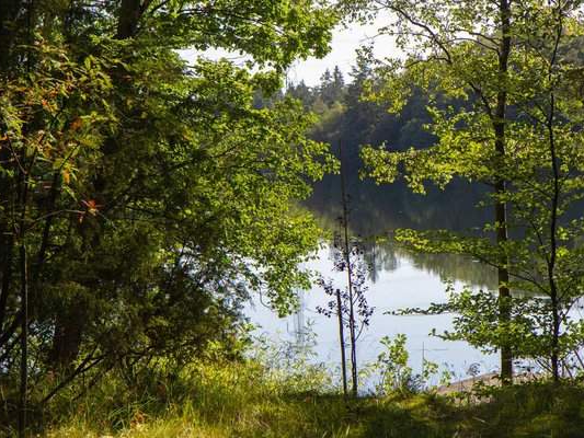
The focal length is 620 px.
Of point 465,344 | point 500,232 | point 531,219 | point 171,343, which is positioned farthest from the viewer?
point 465,344

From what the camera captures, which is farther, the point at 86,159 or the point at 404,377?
the point at 404,377

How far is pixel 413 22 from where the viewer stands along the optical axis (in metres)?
9.75

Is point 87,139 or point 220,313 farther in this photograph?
point 220,313

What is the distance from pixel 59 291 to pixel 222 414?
151cm

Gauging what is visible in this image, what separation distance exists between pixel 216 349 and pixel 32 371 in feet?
4.20

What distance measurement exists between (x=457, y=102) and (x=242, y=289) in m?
45.6

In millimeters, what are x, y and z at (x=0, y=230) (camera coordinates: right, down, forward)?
(-1856, 73, 3999)

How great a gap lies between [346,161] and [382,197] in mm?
10171

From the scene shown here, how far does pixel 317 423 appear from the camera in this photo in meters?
4.47

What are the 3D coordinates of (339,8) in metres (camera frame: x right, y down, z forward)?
(0.76, -3.40, 10.04)

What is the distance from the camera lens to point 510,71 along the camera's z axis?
21.2 feet

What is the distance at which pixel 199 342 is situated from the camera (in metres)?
4.26

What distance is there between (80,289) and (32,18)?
5.98 feet

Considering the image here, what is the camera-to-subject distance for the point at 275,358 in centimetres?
825

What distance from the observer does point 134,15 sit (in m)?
6.21

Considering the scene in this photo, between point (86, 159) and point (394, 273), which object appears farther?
point (394, 273)

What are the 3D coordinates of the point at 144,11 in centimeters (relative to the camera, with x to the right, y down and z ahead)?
(-169, -238, 717)

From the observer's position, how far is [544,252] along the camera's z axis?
6151 mm

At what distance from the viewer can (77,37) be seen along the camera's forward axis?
4.21 m

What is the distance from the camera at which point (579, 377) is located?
5.18m

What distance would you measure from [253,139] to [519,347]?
13.5 ft

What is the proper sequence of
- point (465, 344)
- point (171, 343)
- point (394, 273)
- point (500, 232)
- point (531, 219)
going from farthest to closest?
point (394, 273) > point (465, 344) > point (500, 232) > point (531, 219) > point (171, 343)
